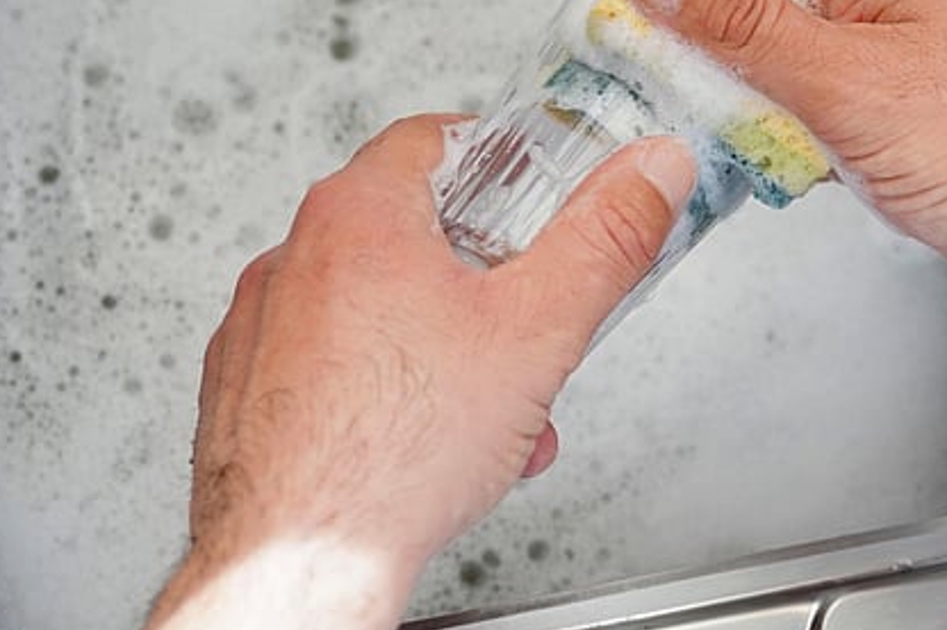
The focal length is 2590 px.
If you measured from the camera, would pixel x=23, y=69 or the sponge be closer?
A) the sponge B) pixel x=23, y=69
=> A
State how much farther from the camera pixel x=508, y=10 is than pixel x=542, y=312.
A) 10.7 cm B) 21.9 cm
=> B
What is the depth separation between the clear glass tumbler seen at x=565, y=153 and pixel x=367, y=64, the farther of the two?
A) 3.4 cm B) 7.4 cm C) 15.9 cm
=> C
